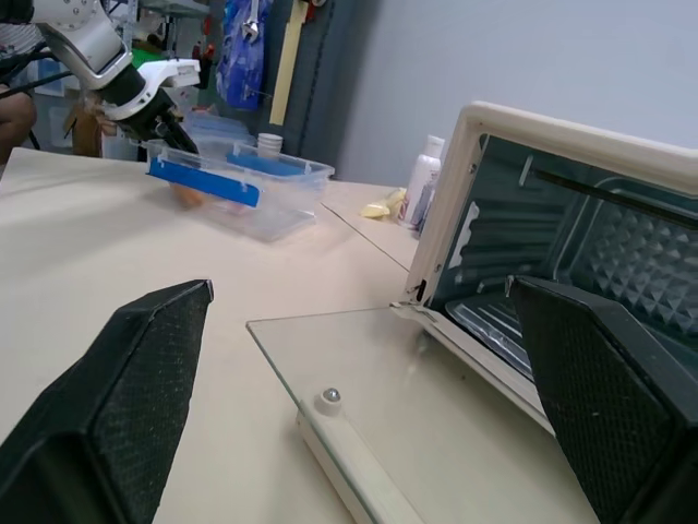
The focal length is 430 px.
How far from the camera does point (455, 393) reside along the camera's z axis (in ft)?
0.984

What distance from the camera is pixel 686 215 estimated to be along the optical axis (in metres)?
0.289

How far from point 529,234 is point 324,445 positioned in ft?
0.914

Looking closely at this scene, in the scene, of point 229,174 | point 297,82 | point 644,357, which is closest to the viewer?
point 644,357

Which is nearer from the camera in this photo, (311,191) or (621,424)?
(621,424)

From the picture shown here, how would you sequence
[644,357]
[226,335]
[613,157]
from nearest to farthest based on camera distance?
[644,357], [613,157], [226,335]

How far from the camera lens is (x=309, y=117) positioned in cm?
109.1

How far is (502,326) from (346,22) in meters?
0.937

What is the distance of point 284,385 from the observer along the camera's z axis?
27.4 cm

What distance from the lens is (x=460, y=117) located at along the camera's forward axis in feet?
0.990

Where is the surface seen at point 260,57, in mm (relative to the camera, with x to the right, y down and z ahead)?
(-227, -557, 1182)

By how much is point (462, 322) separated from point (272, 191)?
25.1cm

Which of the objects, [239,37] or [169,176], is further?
[239,37]

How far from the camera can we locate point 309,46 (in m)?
1.037

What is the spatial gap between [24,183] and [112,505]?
0.529 metres

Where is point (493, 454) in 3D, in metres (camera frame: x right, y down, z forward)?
(0.089, 0.115, 0.252)

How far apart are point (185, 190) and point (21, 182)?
0.173m

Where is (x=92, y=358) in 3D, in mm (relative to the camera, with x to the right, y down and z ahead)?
(-38, 15, 65)

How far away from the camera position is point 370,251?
21.02 inches

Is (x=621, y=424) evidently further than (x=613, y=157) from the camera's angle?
No

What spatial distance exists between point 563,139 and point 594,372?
21.9 cm

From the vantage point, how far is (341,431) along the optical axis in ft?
0.715

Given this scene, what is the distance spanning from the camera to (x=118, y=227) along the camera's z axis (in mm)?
432
